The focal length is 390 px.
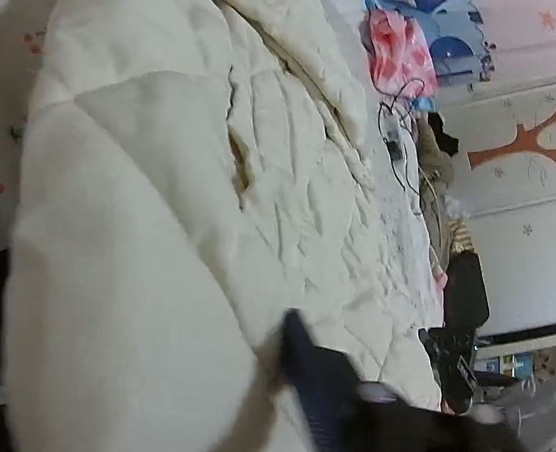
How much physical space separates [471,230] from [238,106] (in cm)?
169.5

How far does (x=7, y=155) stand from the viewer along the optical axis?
0.10 meters

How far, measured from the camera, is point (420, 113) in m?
1.29

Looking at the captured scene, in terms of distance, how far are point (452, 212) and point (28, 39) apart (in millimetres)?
1781

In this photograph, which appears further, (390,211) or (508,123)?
(508,123)

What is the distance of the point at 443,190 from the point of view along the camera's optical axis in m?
1.25

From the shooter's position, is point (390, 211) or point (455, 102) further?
point (455, 102)

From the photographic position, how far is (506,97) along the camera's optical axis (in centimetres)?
171.1

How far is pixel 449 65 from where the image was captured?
1492 millimetres

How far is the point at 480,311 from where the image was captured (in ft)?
4.70

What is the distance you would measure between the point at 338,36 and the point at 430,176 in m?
0.63

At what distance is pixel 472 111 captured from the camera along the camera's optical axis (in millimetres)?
1790

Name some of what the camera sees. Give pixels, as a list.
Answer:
- tree decal (530, 144)

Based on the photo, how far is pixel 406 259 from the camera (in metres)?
0.82

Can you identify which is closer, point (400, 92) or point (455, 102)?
point (400, 92)

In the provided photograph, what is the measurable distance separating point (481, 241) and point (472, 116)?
0.64 m

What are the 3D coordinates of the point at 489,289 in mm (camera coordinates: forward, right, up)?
(1516, 939, -267)

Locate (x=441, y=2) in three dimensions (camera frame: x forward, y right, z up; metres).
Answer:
(1.094, 0.601, 0.736)
